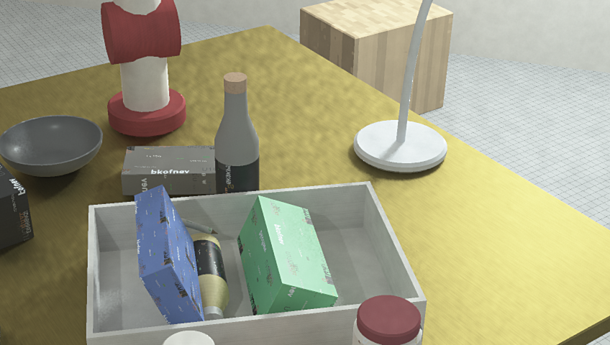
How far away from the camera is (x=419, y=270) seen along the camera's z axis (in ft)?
3.920

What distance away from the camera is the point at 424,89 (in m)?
3.206

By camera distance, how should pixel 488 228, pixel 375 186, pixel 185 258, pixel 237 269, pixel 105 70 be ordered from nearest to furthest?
pixel 185 258
pixel 237 269
pixel 488 228
pixel 375 186
pixel 105 70

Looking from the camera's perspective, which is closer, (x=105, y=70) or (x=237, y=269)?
(x=237, y=269)

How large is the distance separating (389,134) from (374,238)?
0.996 ft

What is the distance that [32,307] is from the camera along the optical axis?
1.115 meters

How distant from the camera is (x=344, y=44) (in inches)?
116.47

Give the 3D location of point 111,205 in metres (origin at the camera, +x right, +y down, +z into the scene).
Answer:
(-0.253, 0.043, 1.178)

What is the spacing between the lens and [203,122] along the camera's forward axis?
1.535 m

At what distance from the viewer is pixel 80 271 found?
117.9cm

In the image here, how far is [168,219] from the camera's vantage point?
1.045 metres

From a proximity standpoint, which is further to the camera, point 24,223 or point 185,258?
point 24,223

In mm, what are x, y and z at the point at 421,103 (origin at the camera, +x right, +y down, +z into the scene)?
(418, -250, 3228)

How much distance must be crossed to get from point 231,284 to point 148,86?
0.450m

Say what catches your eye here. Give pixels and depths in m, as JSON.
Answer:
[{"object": "bowl", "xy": [50, 144], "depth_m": 1.444}, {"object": "box", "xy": [283, 259], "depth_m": 1.054}]

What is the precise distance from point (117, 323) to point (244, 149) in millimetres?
276

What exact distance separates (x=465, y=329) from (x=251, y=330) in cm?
27.4

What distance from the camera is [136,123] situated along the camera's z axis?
4.822 feet
